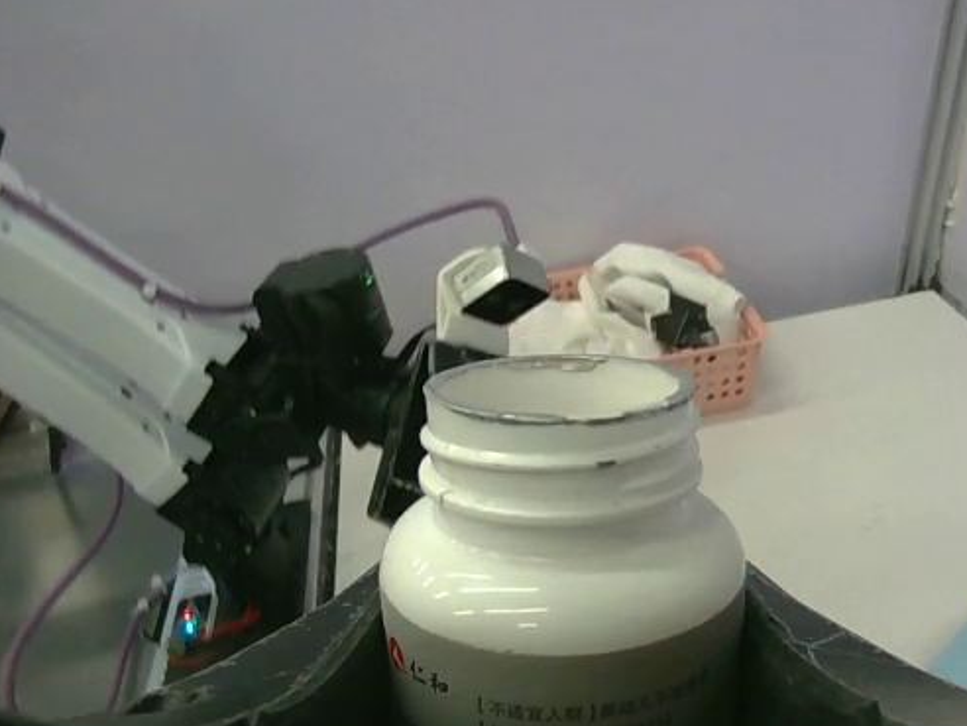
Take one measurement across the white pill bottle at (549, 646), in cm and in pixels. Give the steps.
True size ≈ 4.4 cm
Edges: (390, 646), (738, 646)
Size in the image = 738 - 390 = 348 px
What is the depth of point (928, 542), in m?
0.618
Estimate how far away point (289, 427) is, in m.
0.470
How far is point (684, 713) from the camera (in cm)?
9.3
